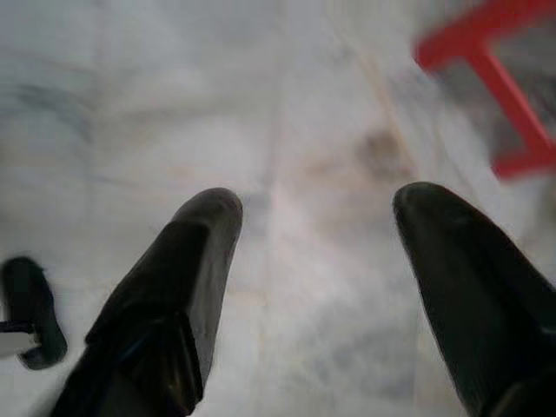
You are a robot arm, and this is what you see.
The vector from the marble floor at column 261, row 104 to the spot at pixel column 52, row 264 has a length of 501 millimetres.
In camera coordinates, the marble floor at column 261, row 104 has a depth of 676 millimetres.
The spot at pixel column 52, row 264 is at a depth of 663 millimetres.
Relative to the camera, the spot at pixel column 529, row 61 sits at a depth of 738 millimetres.
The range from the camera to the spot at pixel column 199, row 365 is 64 millimetres.
